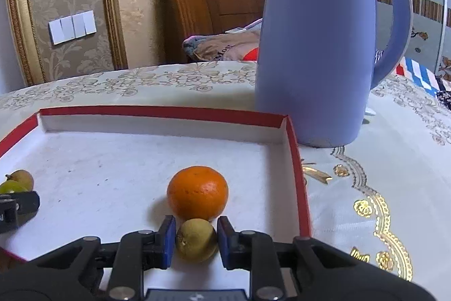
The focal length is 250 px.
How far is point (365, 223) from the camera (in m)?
0.172
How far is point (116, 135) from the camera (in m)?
0.289
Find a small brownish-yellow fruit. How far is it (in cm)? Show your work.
Pixel: (196, 241)
Endpoints: (196, 218), (196, 262)
Apparent span = 262 - 218 = 44 px
Physical span ≈ 2.4 cm
Distance from the camera = focal length * physical span / apparent span = 250 * 2.4 / 44 = 13.6 cm
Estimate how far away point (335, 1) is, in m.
0.180
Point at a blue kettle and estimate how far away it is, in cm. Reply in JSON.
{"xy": [318, 72], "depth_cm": 22.5}
